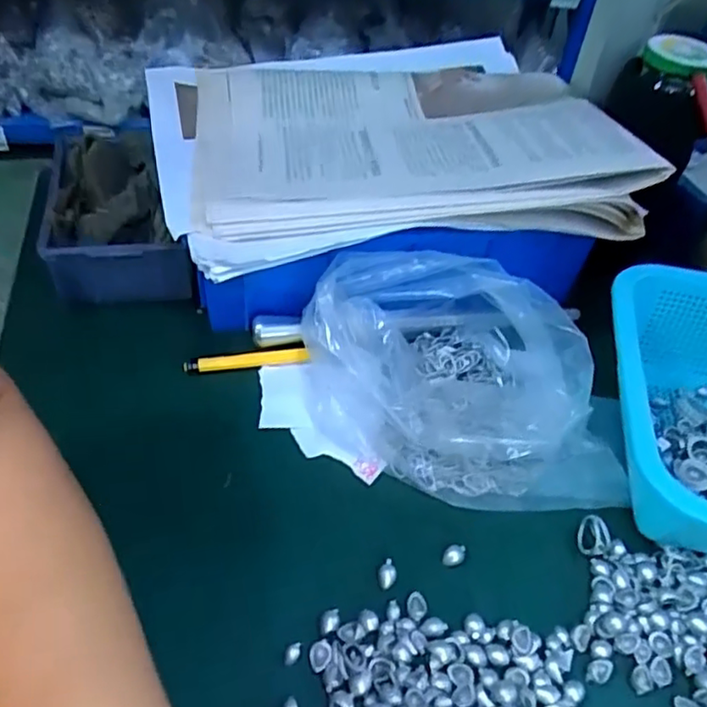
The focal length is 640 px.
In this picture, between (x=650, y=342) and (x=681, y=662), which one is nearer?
(x=681, y=662)

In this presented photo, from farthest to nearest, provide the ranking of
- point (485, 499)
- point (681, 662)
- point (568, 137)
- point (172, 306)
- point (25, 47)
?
point (25, 47) → point (172, 306) → point (568, 137) → point (485, 499) → point (681, 662)

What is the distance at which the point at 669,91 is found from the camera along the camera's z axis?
43.0 cm

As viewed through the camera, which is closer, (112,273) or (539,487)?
(539,487)

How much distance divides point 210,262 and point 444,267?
0.467 ft

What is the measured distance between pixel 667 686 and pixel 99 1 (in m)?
2.41

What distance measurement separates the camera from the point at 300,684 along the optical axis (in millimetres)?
292

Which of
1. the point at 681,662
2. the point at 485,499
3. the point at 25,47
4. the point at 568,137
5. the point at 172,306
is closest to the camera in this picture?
the point at 681,662

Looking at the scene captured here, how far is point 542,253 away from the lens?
0.44 meters

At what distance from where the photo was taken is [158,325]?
44.4 centimetres

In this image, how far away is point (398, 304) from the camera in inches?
16.05

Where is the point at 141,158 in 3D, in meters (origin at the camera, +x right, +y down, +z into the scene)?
(-0.162, -0.149, 0.493)

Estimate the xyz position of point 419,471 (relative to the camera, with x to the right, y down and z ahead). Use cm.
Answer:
(3.8, 6.9, 37.3)

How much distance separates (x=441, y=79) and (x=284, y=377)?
0.26 meters

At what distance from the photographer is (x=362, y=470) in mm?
375

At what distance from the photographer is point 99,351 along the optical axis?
41.1cm

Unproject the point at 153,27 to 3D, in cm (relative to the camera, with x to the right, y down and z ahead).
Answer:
(-69.5, -113.0, 222.5)

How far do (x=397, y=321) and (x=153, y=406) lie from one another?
6.42 inches

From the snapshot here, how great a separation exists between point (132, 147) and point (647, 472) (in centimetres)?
42.4

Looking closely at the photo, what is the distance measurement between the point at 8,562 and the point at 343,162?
0.28m

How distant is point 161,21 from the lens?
7.073ft

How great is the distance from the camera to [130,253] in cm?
41.6

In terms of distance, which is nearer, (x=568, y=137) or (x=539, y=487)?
(x=539, y=487)
